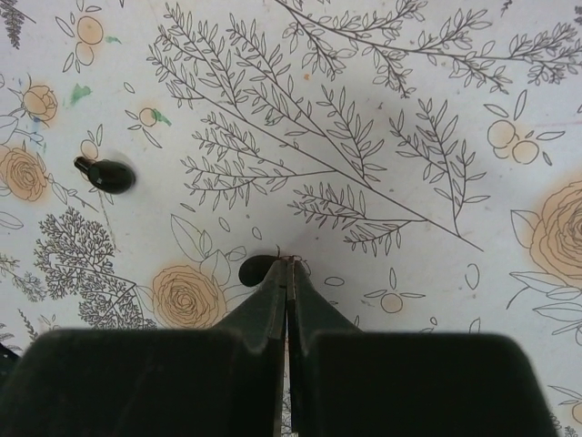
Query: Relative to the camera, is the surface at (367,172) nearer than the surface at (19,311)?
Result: Yep.
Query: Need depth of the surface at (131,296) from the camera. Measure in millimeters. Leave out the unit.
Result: 185
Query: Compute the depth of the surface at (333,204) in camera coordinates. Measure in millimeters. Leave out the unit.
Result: 146
